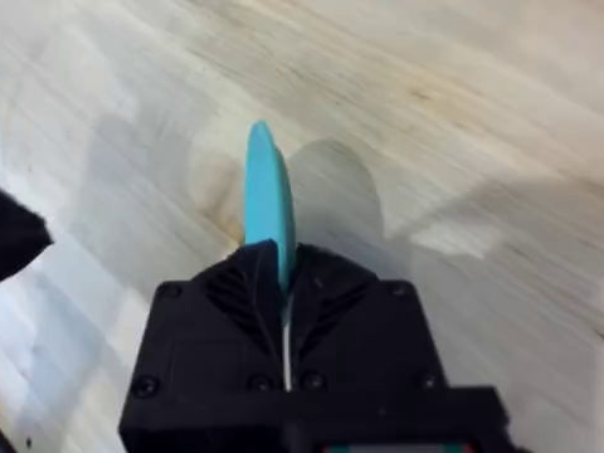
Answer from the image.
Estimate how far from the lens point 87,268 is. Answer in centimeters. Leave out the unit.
37.6
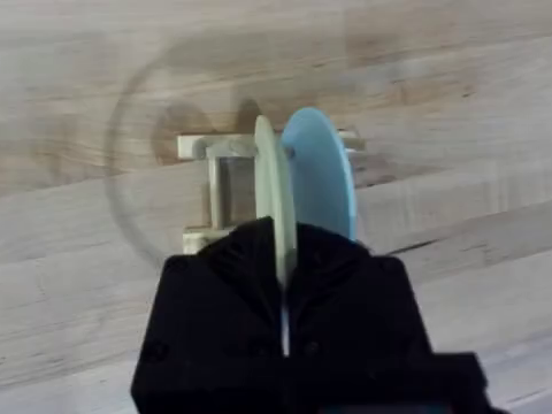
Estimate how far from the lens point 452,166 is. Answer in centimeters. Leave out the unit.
34.0
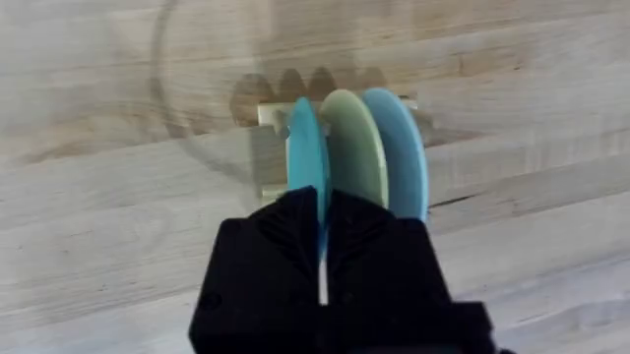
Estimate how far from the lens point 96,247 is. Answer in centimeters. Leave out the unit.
28.7
